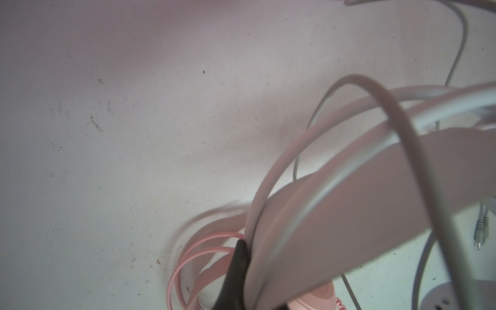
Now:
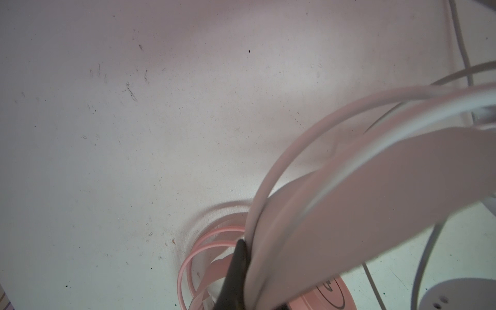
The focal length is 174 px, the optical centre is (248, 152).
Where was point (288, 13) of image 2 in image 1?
[233, 35]
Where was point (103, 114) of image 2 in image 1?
[69, 149]
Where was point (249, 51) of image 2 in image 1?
[203, 72]
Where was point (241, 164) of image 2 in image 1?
[212, 174]
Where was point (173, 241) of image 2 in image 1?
[157, 261]
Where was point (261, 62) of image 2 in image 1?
[215, 80]
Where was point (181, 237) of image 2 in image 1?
[165, 255]
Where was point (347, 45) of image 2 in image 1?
[287, 56]
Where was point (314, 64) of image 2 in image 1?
[263, 75]
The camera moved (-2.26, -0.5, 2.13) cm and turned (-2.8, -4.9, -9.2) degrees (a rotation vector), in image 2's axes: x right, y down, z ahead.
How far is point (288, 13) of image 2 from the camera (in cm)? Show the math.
Same point in image 1: (233, 35)
Lens distortion: small, but non-square pixels can throw off triangulation
Depth ~ 19.5 cm
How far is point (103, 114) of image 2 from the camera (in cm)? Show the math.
Same point in image 1: (69, 149)
Lens distortion: small
Corrected for the turn = (69, 149) rotated by (2.8, 4.9, 9.2) degrees = (99, 116)
Shift in x = 99 - 103 = -4 px, too small to triangulate
Depth ~ 22.2 cm
